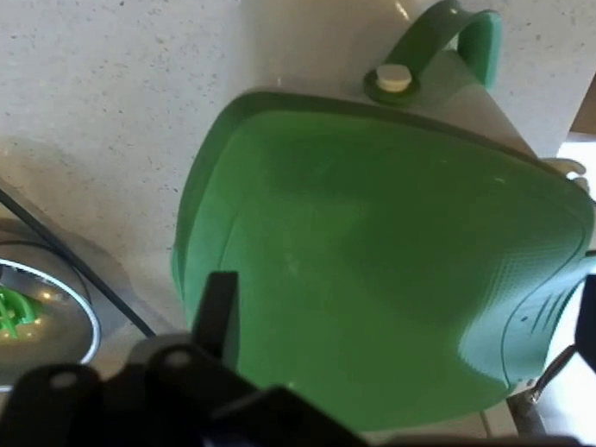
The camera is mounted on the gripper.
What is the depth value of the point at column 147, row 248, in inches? 24.1 inches.
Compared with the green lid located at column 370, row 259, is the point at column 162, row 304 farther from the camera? Yes.
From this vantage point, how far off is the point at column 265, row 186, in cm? 27.7 centimetres.
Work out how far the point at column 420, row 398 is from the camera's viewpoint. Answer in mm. 389 millimetres.
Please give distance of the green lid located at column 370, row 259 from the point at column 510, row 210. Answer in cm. 6.7 centimetres.
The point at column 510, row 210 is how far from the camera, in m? 0.287 metres.
